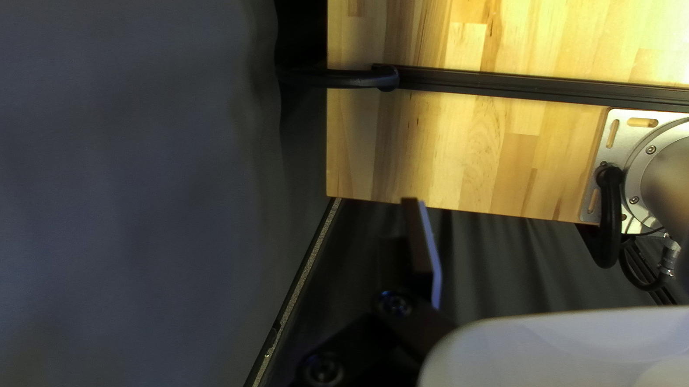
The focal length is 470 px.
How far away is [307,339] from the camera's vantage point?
0.66m

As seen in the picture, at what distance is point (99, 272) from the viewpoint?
34.3cm

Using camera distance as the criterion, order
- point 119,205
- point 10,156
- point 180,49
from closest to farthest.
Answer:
point 10,156, point 119,205, point 180,49

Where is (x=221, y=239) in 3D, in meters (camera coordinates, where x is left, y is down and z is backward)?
(0.133, 0.051, -0.511)

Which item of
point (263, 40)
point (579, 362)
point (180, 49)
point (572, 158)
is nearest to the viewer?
point (579, 362)

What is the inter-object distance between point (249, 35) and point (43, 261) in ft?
1.08

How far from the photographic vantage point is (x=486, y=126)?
0.48 metres

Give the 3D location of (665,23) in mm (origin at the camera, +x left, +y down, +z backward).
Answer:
(-289, -153, -418)

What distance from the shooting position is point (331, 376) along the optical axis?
0.292 ft

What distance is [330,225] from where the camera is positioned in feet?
2.65

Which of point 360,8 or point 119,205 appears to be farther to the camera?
point 360,8

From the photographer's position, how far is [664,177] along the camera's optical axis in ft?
1.39

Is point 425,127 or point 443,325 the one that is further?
point 425,127

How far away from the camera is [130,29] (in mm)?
352

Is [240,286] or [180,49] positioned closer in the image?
[180,49]

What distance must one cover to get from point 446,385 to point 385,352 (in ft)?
0.10

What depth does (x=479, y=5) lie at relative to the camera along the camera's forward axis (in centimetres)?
44.1

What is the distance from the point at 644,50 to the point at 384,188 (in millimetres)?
285

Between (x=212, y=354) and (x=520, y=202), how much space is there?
383 millimetres

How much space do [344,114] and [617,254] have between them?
330 millimetres

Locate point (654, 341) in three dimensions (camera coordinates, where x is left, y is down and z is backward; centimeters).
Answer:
(-4.8, 2.3, -7.0)

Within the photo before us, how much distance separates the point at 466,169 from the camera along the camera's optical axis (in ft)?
1.67

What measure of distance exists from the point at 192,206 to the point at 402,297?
1.258 feet
